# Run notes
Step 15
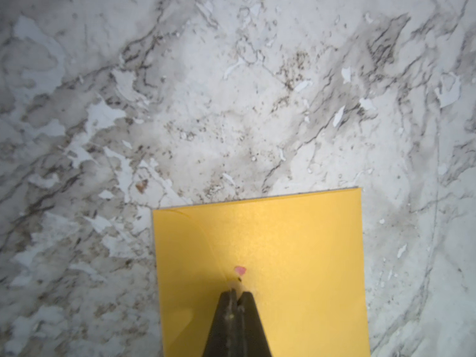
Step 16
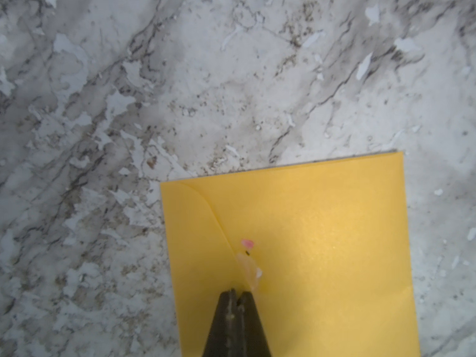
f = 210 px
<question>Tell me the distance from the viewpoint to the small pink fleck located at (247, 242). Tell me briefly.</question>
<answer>Close to 94 millimetres.</answer>
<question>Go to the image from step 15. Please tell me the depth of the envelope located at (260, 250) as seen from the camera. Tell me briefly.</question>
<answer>101 millimetres from the camera.</answer>
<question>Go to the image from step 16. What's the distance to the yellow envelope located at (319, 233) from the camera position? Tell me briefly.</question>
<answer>94 millimetres.</answer>
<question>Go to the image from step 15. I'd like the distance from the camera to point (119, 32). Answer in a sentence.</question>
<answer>Point (119, 32) sits about 83 millimetres away.</answer>
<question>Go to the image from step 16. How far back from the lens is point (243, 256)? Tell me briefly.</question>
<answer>Maybe 94 millimetres.</answer>
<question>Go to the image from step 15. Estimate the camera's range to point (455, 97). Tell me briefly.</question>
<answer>Close to 144 millimetres.</answer>
